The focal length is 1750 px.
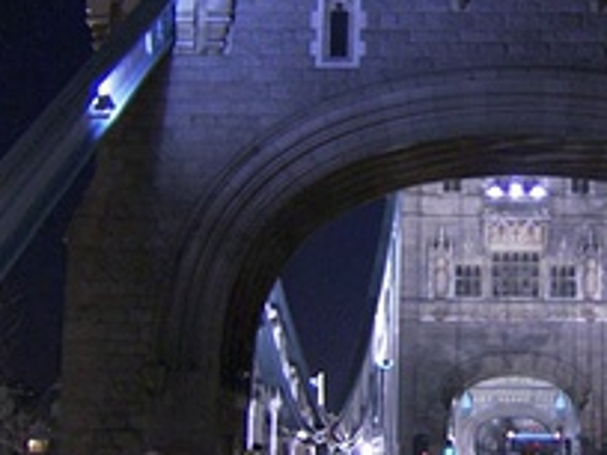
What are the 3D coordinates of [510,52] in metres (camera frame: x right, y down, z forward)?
(3.43, -2.93, 29.08)

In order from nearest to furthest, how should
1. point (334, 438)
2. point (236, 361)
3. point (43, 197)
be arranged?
1. point (43, 197)
2. point (236, 361)
3. point (334, 438)

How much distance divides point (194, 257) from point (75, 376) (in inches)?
105

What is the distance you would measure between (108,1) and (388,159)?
545 centimetres

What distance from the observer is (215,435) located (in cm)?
2938

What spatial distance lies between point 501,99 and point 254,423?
2804 centimetres

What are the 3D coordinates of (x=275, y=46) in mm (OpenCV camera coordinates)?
(-463, -3036, 29646)

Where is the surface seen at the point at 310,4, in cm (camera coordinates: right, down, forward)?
(13, -374, 2961)

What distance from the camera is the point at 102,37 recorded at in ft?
99.1

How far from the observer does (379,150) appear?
29.7 meters

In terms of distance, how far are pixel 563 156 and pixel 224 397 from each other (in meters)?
7.36

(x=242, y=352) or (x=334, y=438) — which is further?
(x=334, y=438)

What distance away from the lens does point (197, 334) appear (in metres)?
29.1

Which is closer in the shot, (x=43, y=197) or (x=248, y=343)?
(x=43, y=197)

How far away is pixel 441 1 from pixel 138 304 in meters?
7.08

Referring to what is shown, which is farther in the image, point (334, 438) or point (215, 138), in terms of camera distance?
point (334, 438)

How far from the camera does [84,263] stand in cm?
2929

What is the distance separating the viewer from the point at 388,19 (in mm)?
29497

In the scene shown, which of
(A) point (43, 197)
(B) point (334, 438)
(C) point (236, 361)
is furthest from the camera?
(B) point (334, 438)

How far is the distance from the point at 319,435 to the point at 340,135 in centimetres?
4140

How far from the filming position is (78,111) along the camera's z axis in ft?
88.3

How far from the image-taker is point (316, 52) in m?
29.5

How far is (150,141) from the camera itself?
2958cm
